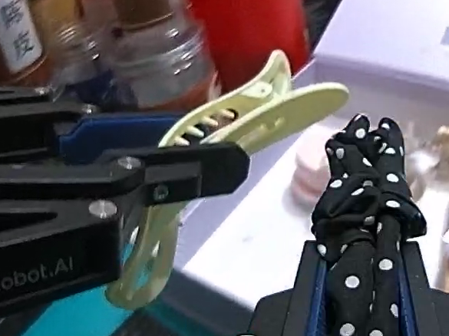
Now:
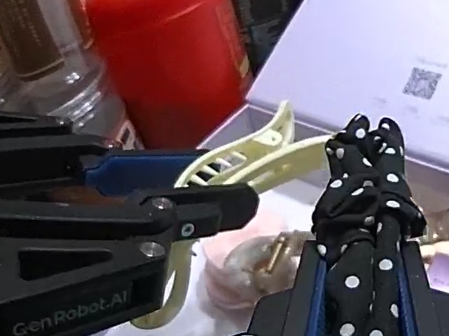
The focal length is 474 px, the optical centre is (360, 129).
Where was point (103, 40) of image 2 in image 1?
[199, 4]
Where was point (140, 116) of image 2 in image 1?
[226, 67]
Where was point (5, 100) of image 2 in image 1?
[102, 52]
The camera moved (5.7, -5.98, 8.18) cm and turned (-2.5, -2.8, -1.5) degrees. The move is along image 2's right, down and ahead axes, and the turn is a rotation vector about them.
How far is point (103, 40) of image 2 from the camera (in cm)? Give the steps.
Same point in image 1: (199, 4)
Lens distortion: too large to triangulate
Estimated depth ≈ 26.5 cm
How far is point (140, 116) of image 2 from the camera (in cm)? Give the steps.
Same point in image 1: (226, 67)
Lens distortion: too large to triangulate
Estimated depth ≈ 29.9 cm
